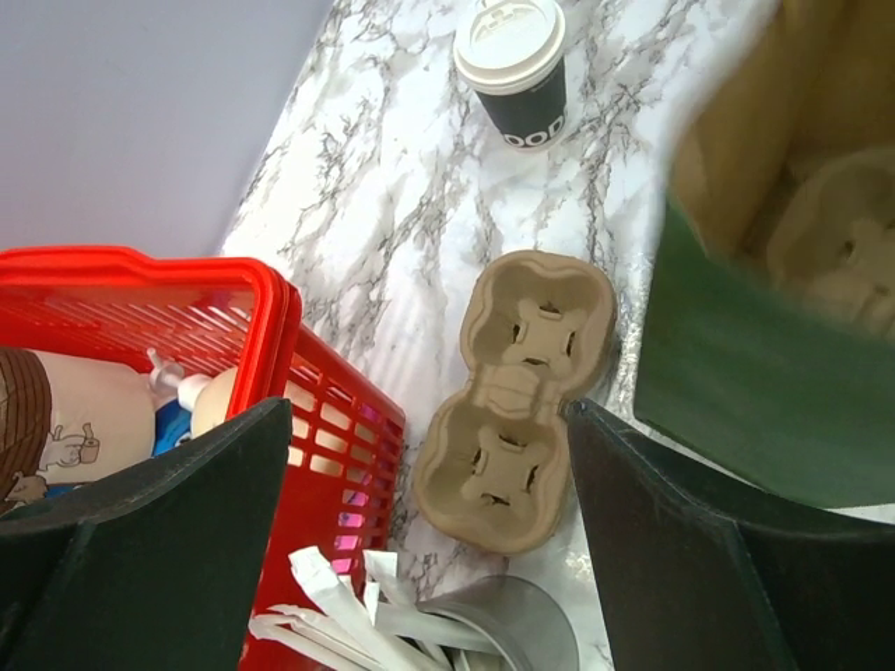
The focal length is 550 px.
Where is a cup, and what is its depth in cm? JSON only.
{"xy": [508, 41], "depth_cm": 40.9}
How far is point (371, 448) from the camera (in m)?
0.39
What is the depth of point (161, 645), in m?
0.08
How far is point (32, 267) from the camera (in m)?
0.32
